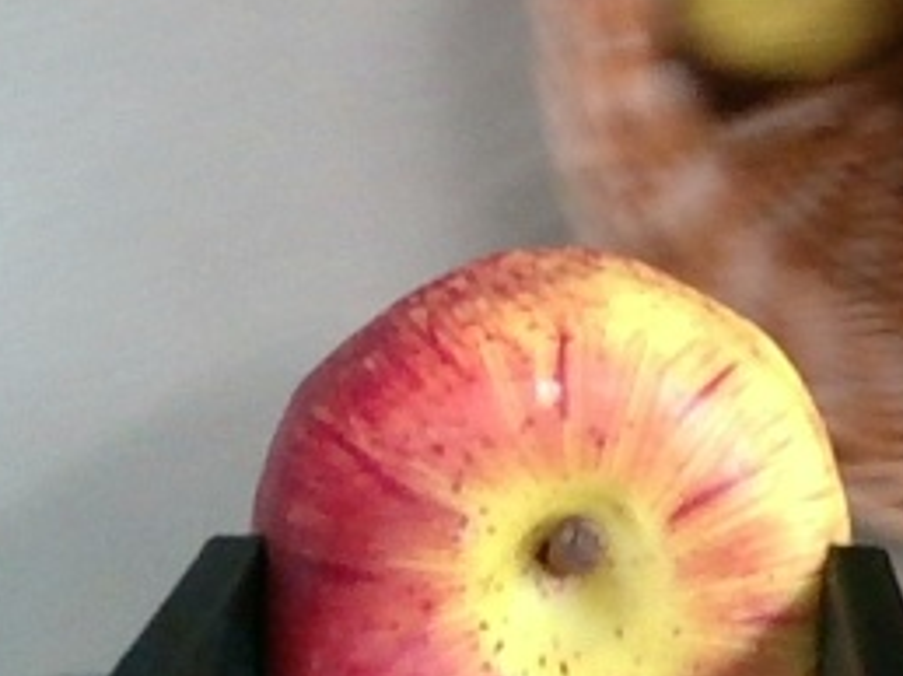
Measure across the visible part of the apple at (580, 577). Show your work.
Physical size ≈ 5.8 cm
Edges: (271, 577), (820, 577)
Size in the image = 820 − 271 = 549 px
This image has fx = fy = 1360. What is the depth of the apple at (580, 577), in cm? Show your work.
Depth = focal length × physical size ÷ size in the image = 1360 × 5.8 ÷ 549 = 14.4 cm
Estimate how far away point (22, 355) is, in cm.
32.2
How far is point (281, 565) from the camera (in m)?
0.143
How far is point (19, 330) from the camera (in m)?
0.321
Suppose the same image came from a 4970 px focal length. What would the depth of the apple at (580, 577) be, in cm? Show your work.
Depth = focal length × physical size ÷ size in the image = 4970 × 5.8 ÷ 549 = 52.5 cm
